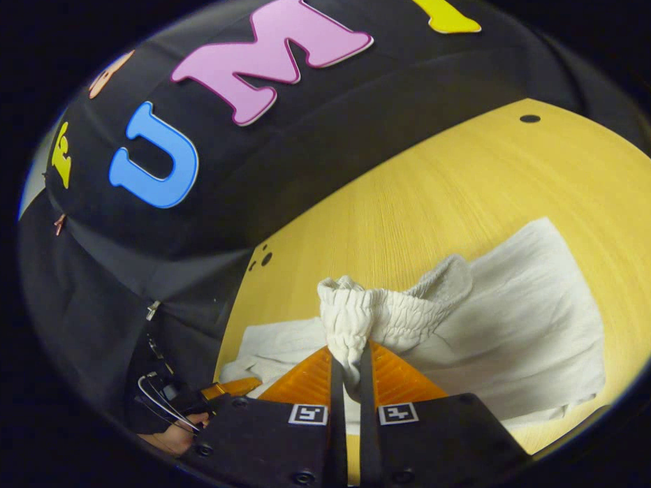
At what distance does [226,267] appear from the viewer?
809 mm

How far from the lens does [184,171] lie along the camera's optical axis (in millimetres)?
474

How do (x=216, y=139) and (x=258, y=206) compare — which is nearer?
(x=216, y=139)

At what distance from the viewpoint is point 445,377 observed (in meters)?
0.14

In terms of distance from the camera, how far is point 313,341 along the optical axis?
0.32 metres

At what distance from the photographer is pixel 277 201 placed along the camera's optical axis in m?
0.63

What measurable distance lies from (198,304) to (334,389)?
87.7 cm

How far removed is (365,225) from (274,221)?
33.5cm

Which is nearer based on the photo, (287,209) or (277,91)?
(277,91)

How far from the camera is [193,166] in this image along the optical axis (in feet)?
1.55

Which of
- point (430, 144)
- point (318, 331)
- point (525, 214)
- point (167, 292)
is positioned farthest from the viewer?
point (167, 292)

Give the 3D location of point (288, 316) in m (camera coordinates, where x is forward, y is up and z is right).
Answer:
(0.447, -0.173, -0.082)

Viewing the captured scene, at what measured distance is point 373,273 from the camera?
35.7 centimetres

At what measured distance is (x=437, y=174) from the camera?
15.44 inches

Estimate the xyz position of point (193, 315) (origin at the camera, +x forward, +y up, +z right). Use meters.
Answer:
(0.749, -0.317, -0.540)

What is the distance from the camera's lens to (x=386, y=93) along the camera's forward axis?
393mm

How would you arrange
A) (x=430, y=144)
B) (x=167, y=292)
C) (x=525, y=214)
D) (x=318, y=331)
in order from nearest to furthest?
(x=525, y=214) < (x=318, y=331) < (x=430, y=144) < (x=167, y=292)

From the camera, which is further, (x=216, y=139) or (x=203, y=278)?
(x=203, y=278)

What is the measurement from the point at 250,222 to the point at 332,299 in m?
0.59

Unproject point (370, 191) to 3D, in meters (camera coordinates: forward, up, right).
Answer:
(0.530, 0.147, 0.109)

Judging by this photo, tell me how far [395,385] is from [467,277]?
158mm

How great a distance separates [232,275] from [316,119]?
27.25 inches

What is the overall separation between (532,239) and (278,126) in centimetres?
53.6
